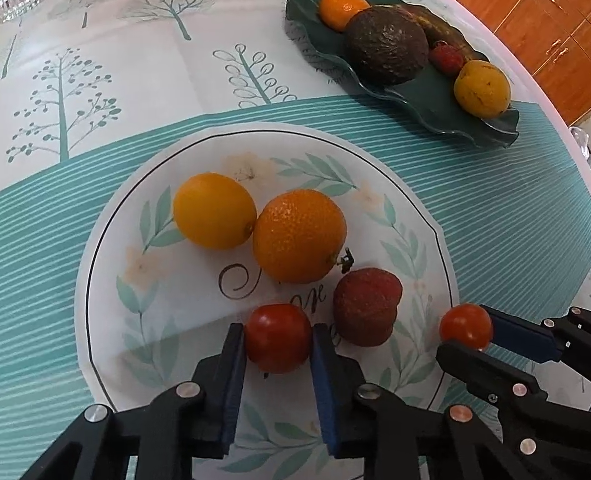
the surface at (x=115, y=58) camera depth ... 16.7 centimeters.
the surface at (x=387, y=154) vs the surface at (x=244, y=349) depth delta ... 7.9 centimeters.
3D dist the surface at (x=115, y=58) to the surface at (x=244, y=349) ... 21.7 centimeters.
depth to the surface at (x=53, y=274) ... 11.2 centimeters.
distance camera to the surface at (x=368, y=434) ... 6.5 centimeters.
